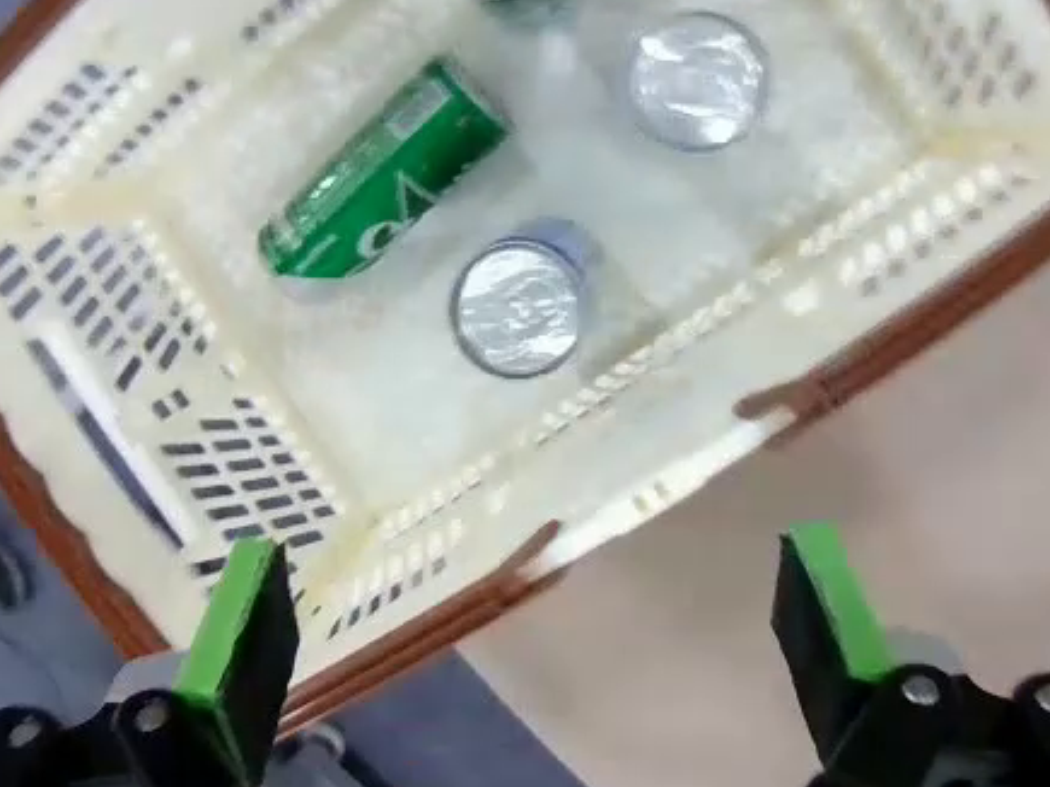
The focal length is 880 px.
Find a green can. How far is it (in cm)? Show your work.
Pixel: (385, 172)
Edge pixels: (283, 274), (472, 95)
Span in pixels = sqrt((472 - 283)^2 + (274 - 95)^2) = 260 px
Real span: about 12.3 cm
Distance = focal length * real span / span in pixels = 880 * 12.3 / 260 = 41.6 cm
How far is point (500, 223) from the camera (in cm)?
44.0
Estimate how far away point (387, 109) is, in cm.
39.5
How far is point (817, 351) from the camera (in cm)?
25.0
